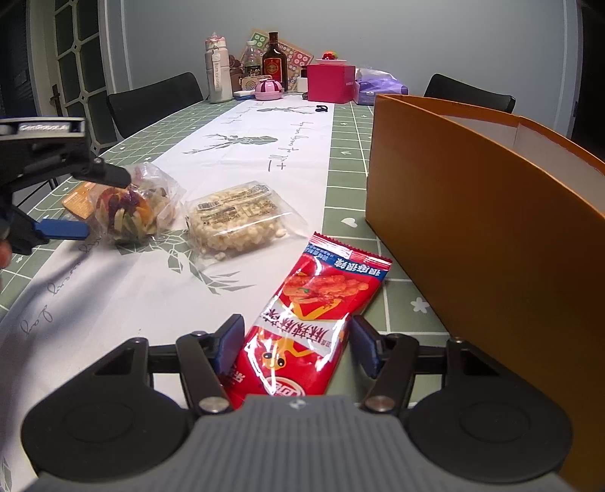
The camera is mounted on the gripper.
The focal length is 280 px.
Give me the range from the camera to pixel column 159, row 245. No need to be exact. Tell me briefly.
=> About 9 inches.
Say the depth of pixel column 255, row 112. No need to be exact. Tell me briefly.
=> Approximately 26 inches.
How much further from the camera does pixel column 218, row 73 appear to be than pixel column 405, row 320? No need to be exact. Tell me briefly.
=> Something like 23 inches.
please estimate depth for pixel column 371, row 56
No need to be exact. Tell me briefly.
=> Depth: 34 inches.
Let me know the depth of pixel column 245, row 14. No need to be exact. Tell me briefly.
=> Approximately 32 inches.
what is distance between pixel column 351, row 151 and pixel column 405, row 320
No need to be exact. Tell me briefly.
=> That's roughly 12 inches.
